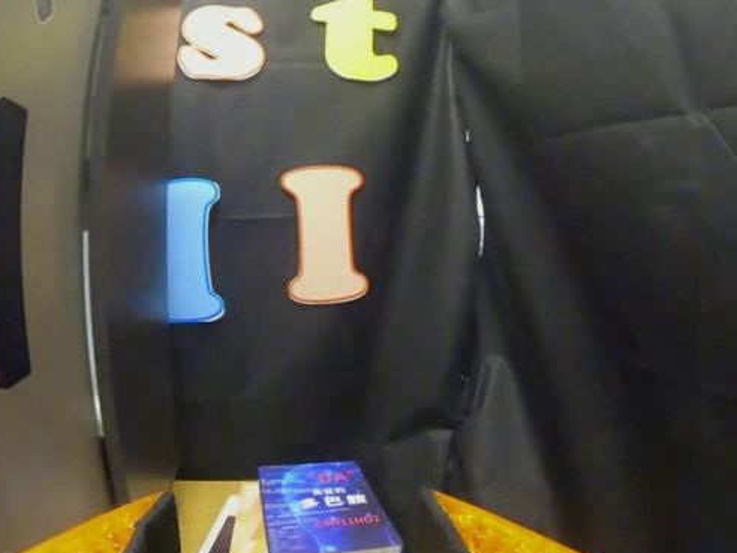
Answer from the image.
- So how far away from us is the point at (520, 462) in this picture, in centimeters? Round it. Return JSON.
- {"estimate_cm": 91}
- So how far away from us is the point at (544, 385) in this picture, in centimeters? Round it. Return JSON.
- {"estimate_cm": 88}
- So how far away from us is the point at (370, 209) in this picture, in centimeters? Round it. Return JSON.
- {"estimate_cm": 106}
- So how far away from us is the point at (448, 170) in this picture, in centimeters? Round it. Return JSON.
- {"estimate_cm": 110}
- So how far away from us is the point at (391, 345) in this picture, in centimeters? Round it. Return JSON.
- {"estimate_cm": 106}
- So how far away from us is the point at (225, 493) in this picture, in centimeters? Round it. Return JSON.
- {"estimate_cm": 81}
